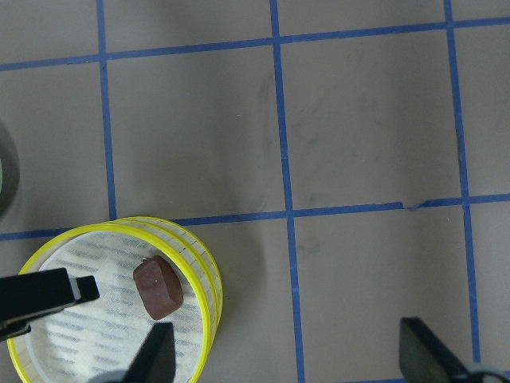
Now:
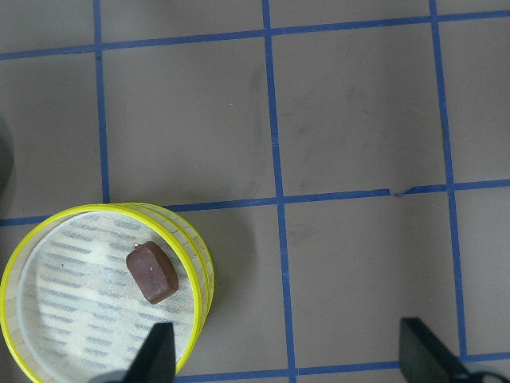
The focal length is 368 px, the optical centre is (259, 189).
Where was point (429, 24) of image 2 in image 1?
[444, 30]
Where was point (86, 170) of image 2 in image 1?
[92, 183]
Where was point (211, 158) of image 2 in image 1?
[219, 171]
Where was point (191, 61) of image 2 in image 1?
[198, 71]
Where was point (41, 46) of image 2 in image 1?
[45, 56]
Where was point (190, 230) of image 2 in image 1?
[198, 245]
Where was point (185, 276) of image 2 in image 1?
[192, 296]
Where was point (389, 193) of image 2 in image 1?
[402, 207]
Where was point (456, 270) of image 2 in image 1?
[470, 286]
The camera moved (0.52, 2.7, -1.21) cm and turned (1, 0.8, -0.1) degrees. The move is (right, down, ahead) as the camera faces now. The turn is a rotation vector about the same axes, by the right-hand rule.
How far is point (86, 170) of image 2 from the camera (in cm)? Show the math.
Same point in image 1: (92, 183)
Lens distortion: small
Corrected for the turn = (92, 183) rotated by (-1, -0.8, 0.1) degrees = (86, 189)
Parallax in y = 189 - 170 = 19 px
Pixels from centre = 189 - 189 = 0 px
Depth = (focal length × move down - pixels from centre × move ahead) / parallax = (368 × 2.7 - 0 × (-1.21)) / 19 = (993.6 - 0) / 19 = 993.6 / 19 = 52.3 cm
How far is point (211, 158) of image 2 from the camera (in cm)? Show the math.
Same point in image 1: (219, 171)
Lens distortion: small
Corrected for the turn = (219, 171) rotated by (-1, -0.8, 0.1) degrees = (214, 177)
Parallax in y = 177 - 158 = 19 px
Pixels from centre = 177 - 189 = -12 px
Depth = (focal length × move down - pixels from centre × move ahead) / parallax = (368 × 2.7 - (-12) × (-1.21)) / 19 = (993.6 - 14.52) / 19 = 979.08 / 19 = 51.5 cm
